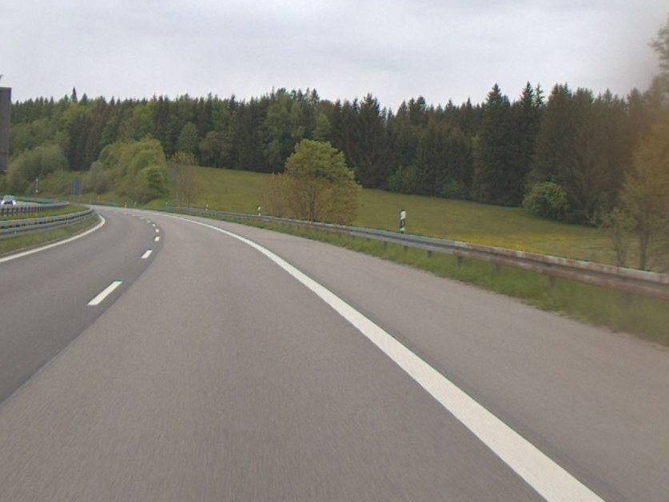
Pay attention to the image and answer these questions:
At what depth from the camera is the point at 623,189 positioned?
112 feet

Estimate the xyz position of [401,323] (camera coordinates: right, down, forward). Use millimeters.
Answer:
(864, 892, 16846)

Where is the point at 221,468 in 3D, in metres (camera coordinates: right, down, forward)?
(-0.66, 1.22, 7.58)

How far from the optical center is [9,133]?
4900cm

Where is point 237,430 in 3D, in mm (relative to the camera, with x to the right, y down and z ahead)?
(-663, 1166, 8851)

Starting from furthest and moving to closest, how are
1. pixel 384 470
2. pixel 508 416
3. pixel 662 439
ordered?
pixel 508 416, pixel 662 439, pixel 384 470

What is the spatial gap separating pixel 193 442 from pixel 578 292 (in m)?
13.3

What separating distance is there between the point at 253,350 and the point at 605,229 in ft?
74.1

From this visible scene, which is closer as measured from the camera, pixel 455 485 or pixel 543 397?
pixel 455 485

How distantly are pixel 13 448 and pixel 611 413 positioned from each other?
4405 millimetres

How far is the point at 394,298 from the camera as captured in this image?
21396 mm

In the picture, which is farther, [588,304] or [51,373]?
[588,304]

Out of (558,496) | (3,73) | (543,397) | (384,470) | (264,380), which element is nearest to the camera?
(558,496)

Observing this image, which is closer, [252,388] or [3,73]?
[252,388]

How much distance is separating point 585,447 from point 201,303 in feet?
39.8

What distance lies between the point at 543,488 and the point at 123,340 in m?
8.36

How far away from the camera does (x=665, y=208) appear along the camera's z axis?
34423mm

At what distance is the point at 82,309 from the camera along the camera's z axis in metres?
18.6

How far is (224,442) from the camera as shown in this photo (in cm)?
834

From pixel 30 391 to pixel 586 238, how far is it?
86.2 feet

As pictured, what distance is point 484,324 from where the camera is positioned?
17.0 m

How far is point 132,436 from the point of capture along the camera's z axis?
28.0ft

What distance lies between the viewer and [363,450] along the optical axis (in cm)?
819
